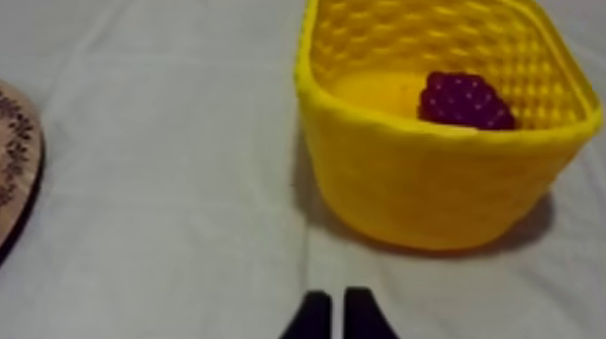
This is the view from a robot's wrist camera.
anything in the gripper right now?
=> No, the dark fingertips at the bottom edge aren't holding anything.
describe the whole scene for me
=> A yellow basket with a woven texture sits on a wrinkled white cloth, with a bumpy dark purple item inside it. Part of a round, patterned object shows at the left edge, and two dark gripper tips poke in from the bottom. The image is a bit blurry.
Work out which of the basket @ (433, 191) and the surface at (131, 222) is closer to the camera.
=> basket @ (433, 191)
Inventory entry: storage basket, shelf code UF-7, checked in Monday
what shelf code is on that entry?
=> UF-7
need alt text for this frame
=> A yellow woven-look basket with a bumpy purple fruit-like item inside, on a white cloth.
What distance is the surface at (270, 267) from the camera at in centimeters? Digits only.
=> 32.6
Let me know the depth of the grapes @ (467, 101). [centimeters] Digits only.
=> 37.4
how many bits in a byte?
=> Eight bits
